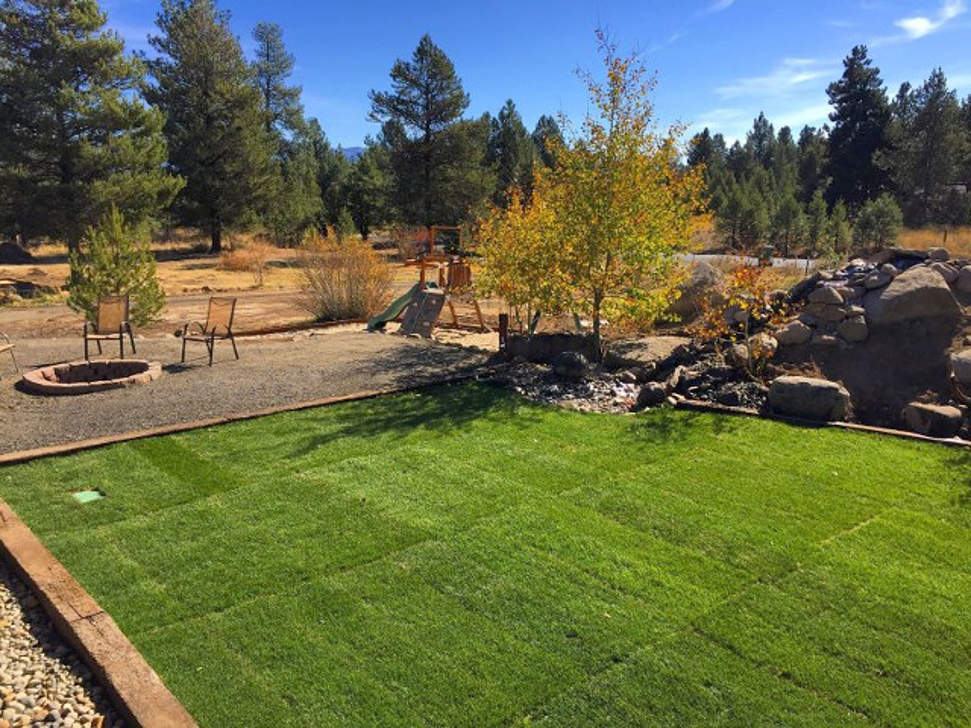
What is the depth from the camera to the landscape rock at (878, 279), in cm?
882.0
